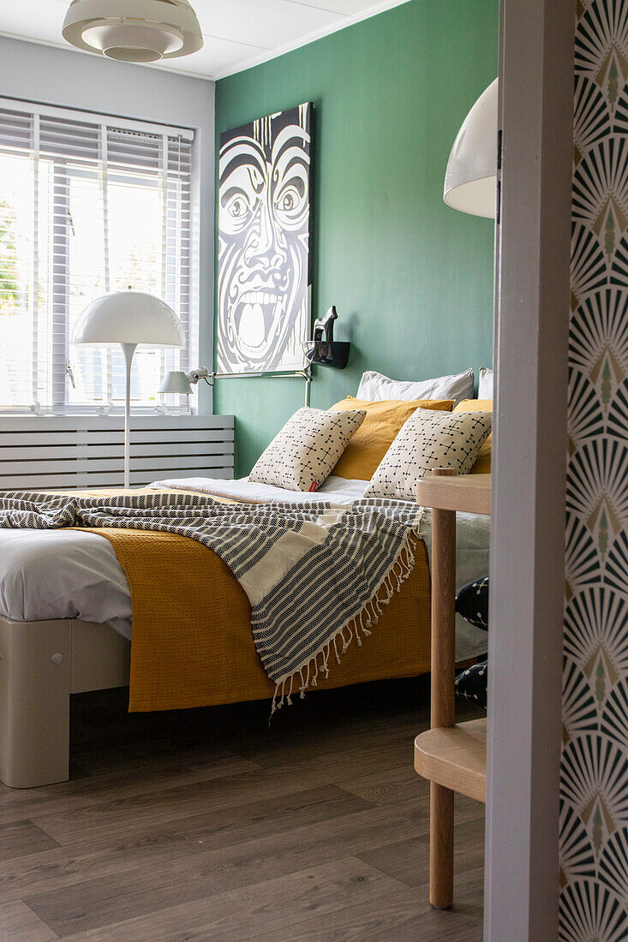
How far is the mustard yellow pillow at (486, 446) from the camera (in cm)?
326.6
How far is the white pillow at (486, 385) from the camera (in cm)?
372.3
